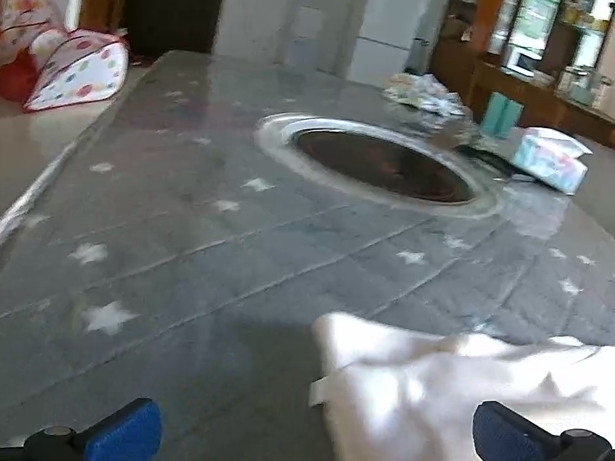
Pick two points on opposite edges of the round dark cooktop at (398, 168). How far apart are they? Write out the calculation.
True size ≈ 23.5 cm
Edge pixels: (298, 134), (474, 195)
Size in the image = sqrt((474 - 298)^2 + (195 - 134)^2) = 186 px
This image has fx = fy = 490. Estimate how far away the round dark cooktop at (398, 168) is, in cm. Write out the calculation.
Distance from the camera = focal length * true size / size in the image = 490 * 23.5 / 186 = 61.9 cm
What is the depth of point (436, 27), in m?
4.112
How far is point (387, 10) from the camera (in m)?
3.659
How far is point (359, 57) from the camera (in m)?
3.868
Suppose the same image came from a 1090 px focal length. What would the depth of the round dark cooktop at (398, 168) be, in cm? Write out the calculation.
Distance from the camera = focal length * true size / size in the image = 1090 * 23.5 / 186 = 137.7 cm
